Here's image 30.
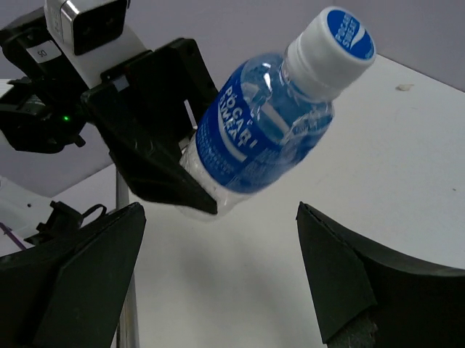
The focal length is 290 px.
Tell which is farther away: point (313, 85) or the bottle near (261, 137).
The bottle near (261, 137)
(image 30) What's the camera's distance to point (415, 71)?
593 millimeters
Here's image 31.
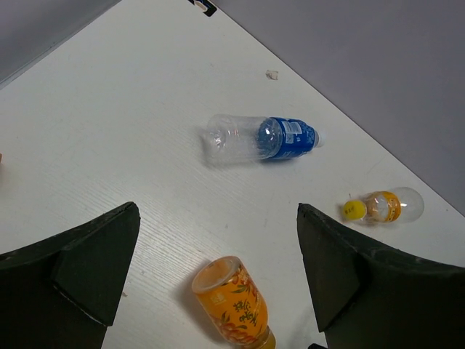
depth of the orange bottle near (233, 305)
295 millimeters
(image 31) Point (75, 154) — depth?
341 millimeters
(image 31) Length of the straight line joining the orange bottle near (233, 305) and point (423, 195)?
541 millimeters
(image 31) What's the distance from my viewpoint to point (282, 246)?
424 millimeters
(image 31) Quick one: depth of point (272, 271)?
404 millimeters
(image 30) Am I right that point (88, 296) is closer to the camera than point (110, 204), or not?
Yes
